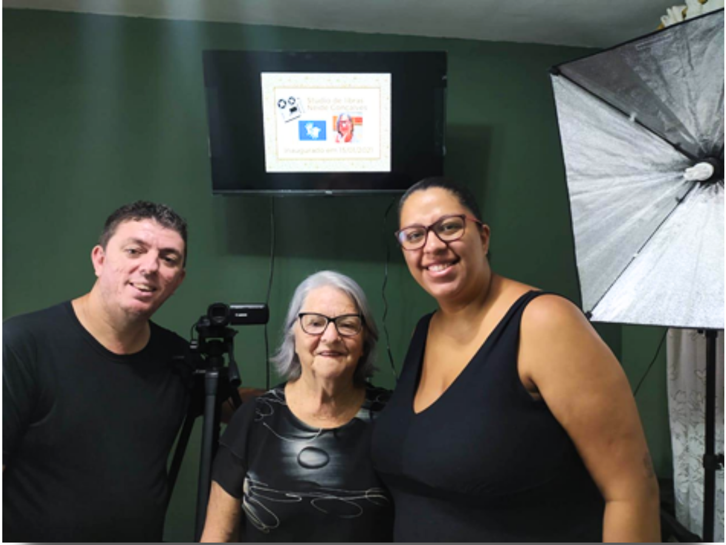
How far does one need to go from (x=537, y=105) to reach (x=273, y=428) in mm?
1760

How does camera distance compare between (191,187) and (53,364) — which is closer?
(53,364)

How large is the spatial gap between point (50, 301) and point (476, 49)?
2.00 metres

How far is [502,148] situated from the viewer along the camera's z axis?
7.37 feet

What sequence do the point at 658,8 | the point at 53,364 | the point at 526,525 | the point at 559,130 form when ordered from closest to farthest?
the point at 526,525, the point at 53,364, the point at 559,130, the point at 658,8

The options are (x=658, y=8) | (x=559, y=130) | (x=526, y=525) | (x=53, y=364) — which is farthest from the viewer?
(x=658, y=8)

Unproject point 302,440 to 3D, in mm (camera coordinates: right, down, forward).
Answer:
(-144, 403, 1253)

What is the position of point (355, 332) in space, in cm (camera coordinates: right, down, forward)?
(-2, 15, 130)

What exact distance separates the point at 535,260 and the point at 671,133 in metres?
0.96

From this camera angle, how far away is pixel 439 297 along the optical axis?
1160 millimetres

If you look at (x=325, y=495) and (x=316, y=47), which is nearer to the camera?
(x=325, y=495)

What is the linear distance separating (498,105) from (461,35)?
33 cm

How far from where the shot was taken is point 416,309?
2.21 meters

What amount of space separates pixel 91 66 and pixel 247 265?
970 mm

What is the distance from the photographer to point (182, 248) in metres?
1.36

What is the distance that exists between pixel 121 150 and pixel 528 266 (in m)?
1.74

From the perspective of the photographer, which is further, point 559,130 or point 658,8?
point 658,8

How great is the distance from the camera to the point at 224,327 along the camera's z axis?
55.3 inches

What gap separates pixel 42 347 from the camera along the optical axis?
1.27 meters

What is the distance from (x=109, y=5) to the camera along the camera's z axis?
1.97 m

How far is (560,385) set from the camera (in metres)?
0.99

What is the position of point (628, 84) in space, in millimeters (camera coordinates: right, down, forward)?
(721, -510, 1418)

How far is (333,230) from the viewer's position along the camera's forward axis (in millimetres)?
2180
